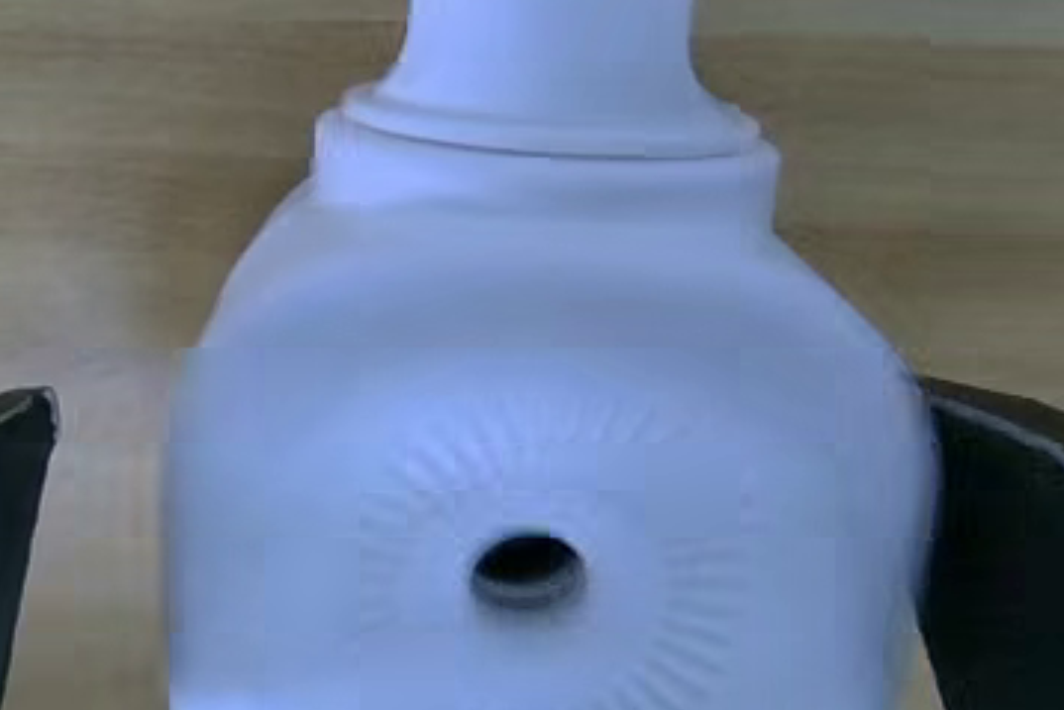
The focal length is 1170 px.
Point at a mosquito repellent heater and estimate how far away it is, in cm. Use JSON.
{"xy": [539, 568], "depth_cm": 8.4}
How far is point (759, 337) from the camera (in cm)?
7.7
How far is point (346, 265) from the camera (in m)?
0.078
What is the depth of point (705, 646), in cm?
8.0
